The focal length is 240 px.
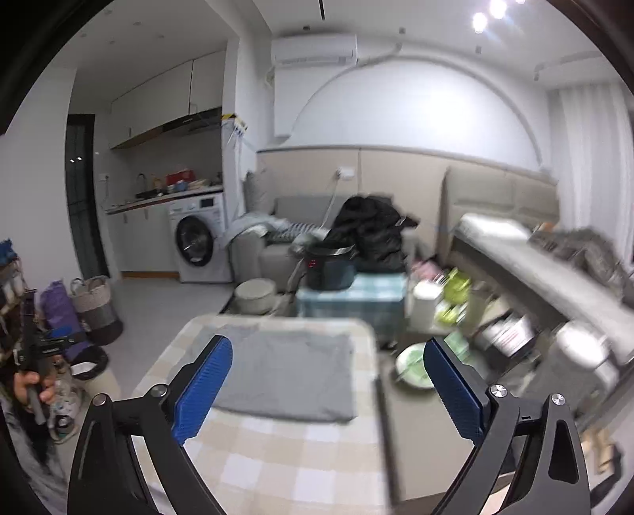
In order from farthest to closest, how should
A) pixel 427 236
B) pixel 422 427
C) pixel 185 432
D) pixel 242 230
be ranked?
pixel 427 236 > pixel 242 230 > pixel 422 427 > pixel 185 432

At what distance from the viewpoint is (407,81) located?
2184mm

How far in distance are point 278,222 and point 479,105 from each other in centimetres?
313.4

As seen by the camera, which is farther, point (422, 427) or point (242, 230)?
point (242, 230)

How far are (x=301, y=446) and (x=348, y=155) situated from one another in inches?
107.28

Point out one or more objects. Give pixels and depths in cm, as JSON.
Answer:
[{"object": "table", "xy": [277, 456], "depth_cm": 38.2}]

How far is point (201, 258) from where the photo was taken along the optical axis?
2.217 m

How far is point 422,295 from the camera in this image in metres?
0.720

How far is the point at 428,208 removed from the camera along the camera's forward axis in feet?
8.895

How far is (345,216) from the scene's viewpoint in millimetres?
2062

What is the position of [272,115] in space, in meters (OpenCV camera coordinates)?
(-0.612, -1.857, 2.367)

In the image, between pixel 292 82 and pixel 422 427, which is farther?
pixel 292 82

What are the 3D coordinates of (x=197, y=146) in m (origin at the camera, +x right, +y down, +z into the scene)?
(-1.496, -1.489, 2.273)

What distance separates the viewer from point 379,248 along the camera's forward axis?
157.0cm

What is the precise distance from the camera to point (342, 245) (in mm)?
1437

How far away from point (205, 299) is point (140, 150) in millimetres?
2309

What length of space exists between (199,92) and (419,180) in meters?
2.754

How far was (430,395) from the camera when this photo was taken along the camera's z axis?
1.533 ft
